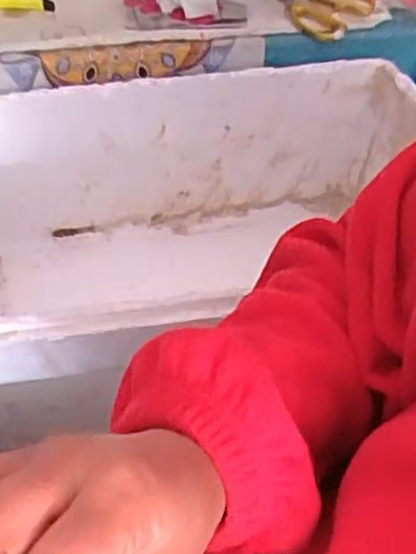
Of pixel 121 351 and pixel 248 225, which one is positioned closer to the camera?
pixel 121 351

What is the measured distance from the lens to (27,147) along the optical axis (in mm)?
803

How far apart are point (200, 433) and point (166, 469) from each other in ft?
0.158

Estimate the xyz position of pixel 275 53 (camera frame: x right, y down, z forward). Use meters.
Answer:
(0.073, -0.244, 0.815)

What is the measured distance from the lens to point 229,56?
2.660ft

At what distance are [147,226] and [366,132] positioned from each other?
29.2 cm

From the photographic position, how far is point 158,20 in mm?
821

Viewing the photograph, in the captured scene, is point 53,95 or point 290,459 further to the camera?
point 53,95

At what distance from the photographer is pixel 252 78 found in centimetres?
80.5

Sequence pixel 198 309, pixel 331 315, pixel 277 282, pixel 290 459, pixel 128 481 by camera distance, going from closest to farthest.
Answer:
pixel 128 481 → pixel 290 459 → pixel 331 315 → pixel 277 282 → pixel 198 309

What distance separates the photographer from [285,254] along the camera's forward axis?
423mm

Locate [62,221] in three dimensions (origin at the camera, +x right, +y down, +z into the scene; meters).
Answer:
(-0.180, -0.067, 0.879)

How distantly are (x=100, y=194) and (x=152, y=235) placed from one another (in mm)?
86

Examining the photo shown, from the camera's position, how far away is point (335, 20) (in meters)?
0.829

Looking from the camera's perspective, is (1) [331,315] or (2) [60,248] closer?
(1) [331,315]

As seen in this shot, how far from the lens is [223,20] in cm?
82.9

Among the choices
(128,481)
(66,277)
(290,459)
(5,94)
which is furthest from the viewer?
(66,277)

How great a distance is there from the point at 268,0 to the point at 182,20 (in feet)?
0.372

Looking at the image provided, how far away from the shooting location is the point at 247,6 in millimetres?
846

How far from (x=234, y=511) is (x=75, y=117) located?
0.594 metres

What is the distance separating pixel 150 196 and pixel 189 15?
208 millimetres

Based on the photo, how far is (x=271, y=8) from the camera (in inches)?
33.54

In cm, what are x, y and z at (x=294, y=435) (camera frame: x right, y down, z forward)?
(3.6, 6.6, 29.2)
